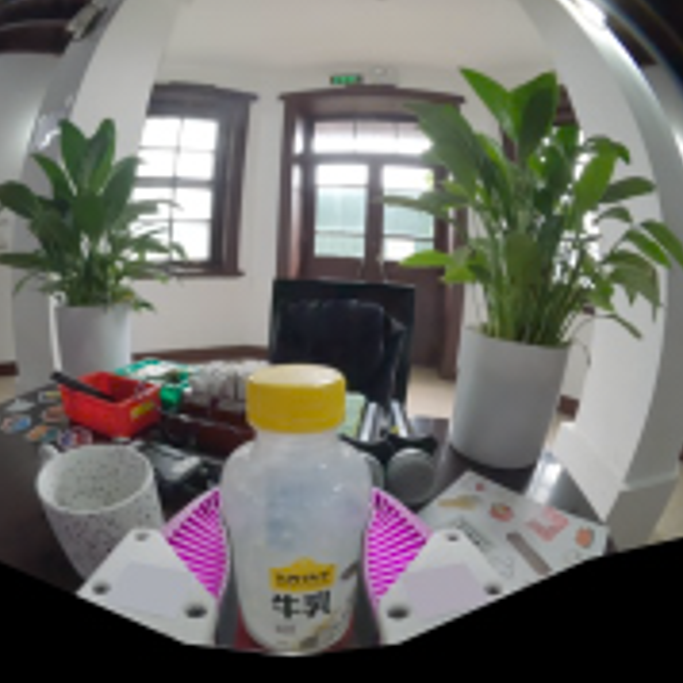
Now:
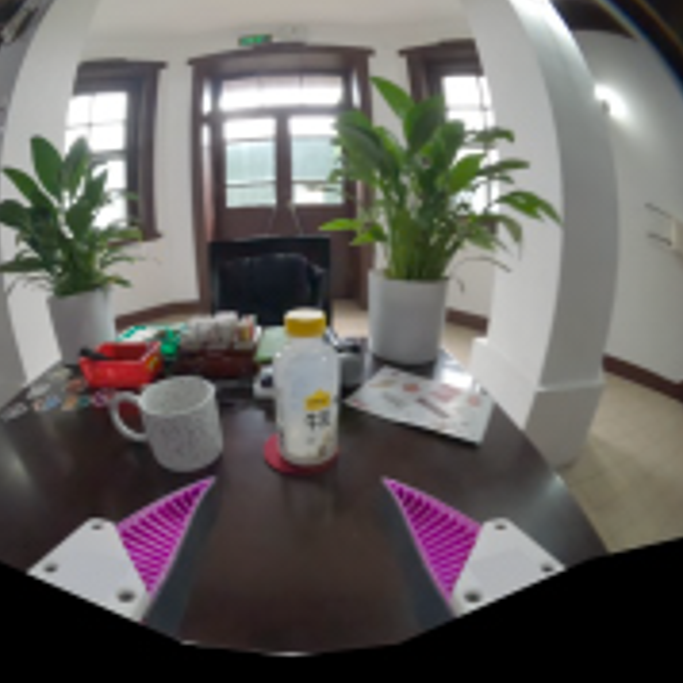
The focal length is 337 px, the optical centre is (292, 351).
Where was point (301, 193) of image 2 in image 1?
[391, 248]
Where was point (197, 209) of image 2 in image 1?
[282, 252]
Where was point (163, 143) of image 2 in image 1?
[252, 180]
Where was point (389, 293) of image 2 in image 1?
[487, 358]
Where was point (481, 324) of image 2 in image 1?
[562, 405]
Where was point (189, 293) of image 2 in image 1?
[262, 339]
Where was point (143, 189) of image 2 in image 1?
[229, 224]
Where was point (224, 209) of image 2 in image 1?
[311, 256]
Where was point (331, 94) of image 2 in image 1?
[425, 144]
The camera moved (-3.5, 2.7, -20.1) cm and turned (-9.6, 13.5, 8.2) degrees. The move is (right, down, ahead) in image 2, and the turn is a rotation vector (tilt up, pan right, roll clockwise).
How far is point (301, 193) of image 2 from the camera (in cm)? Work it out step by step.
In image 1: (391, 248)
Lens distortion: too large to triangulate
Depth by eye ≈ 341.5 cm
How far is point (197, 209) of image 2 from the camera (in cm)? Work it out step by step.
In image 1: (282, 252)
Lens distortion: too large to triangulate
Depth by eye ≈ 316.5 cm
